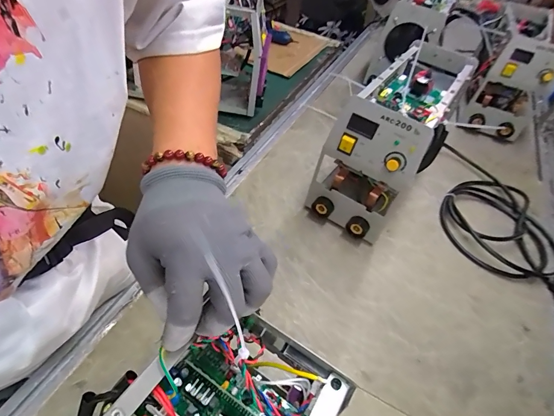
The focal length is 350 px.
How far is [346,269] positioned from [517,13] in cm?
95.0

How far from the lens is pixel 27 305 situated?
33.1 centimetres

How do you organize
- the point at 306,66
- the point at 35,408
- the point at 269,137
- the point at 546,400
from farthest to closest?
the point at 306,66
the point at 269,137
the point at 546,400
the point at 35,408

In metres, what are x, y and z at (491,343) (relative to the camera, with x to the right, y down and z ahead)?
(0.320, 0.204, 0.545)

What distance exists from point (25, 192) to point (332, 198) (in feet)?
1.620

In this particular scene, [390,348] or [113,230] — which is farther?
[390,348]

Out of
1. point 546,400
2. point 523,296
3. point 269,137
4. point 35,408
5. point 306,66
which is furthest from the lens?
point 306,66

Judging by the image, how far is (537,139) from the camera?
1015 mm

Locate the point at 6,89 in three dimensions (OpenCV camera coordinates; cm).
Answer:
(-15.6, -6.8, 18.9)

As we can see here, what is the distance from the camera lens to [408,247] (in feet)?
2.224

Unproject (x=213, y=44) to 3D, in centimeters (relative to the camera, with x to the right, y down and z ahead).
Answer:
(-6.4, -16.1, 34.3)

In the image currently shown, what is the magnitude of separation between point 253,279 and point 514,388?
47.2cm

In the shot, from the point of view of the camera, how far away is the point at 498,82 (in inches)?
37.11

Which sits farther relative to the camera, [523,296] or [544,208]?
[544,208]

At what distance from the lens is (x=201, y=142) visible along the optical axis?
30.3 cm

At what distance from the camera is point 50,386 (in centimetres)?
40.7

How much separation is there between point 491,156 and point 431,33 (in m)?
0.356

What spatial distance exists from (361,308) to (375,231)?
14.4 centimetres

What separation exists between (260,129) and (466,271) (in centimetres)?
53.9

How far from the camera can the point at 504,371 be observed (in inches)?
20.22

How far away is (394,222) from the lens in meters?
0.719

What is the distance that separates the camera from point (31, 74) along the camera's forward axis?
0.655 ft
